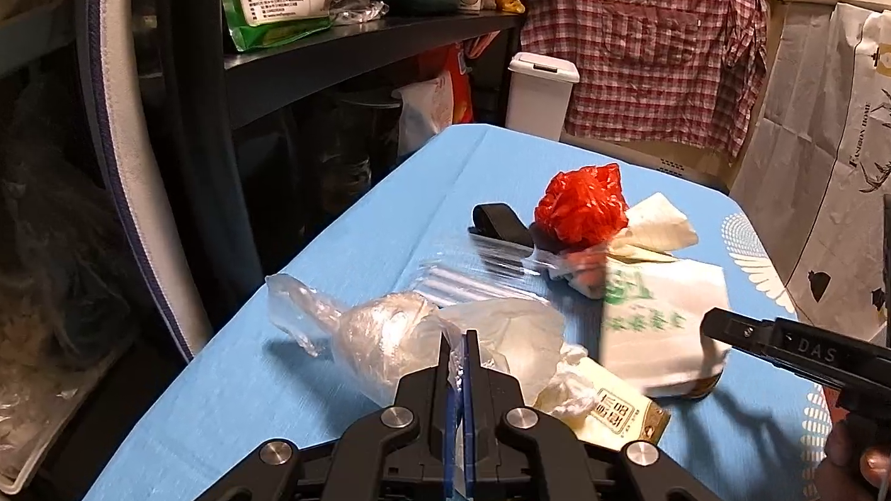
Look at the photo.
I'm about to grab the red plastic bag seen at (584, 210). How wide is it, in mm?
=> 71 mm
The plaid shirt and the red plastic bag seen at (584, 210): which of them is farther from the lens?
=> the plaid shirt
